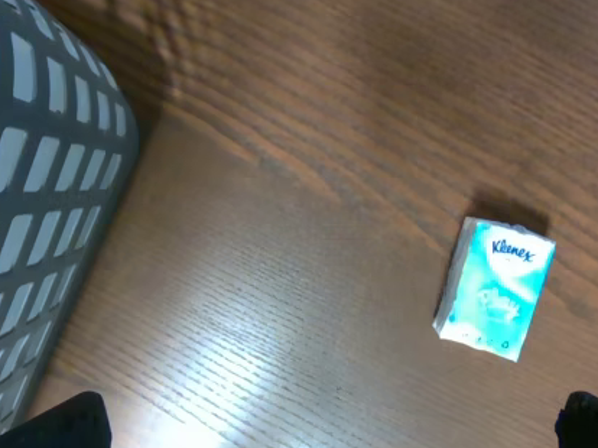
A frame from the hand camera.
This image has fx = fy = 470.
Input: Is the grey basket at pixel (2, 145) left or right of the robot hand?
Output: left
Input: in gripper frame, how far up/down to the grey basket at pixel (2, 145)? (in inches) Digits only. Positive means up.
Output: 1.4
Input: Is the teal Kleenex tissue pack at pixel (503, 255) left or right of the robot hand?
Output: right
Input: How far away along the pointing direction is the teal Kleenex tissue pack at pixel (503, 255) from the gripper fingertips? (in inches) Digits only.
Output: 6.8
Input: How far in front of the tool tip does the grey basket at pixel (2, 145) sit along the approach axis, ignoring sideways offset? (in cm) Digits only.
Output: 8.5
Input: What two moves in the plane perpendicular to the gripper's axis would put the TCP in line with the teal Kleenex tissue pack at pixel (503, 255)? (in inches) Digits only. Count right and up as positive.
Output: (4.0, -1.9)
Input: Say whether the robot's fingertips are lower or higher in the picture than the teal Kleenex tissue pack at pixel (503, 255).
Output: lower
